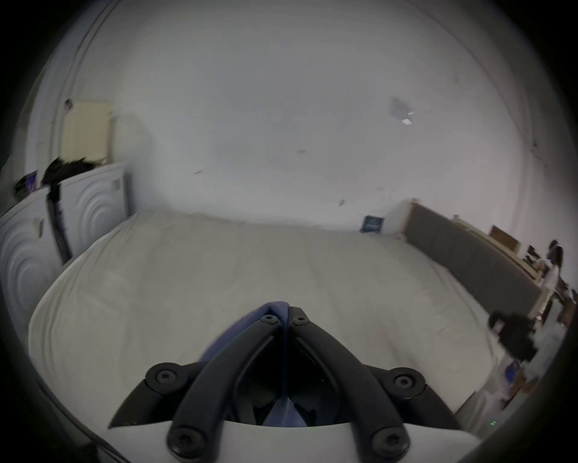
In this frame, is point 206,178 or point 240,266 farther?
point 206,178

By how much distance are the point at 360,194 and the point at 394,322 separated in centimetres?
90.4

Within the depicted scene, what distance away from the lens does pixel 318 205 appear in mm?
1144

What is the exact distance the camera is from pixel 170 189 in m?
1.002

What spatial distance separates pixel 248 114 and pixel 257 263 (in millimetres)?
872

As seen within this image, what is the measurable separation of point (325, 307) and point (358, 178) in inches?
36.22

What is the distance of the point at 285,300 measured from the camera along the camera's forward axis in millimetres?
504

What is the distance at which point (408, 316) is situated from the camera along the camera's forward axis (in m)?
0.471

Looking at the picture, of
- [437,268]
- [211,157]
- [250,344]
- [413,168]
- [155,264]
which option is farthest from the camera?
[413,168]

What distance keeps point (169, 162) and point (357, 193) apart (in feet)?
4.391

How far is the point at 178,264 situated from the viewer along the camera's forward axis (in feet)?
1.787

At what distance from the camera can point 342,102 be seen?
85.9cm

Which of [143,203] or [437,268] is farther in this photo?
[143,203]

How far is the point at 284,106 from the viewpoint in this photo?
86.0cm

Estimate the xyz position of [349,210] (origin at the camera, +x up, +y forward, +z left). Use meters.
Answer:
(0.157, 1.177, -0.429)

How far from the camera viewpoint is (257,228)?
97.9 centimetres

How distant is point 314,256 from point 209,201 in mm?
780

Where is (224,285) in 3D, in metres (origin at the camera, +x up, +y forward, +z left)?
(-0.171, 0.511, 0.208)

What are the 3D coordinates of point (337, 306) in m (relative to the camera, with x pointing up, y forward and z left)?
(-0.237, 0.505, -0.156)

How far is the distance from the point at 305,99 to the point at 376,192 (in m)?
0.809

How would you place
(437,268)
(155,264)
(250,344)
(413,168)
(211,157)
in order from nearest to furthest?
1. (250,344)
2. (155,264)
3. (437,268)
4. (211,157)
5. (413,168)

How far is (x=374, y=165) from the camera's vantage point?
3.447 feet
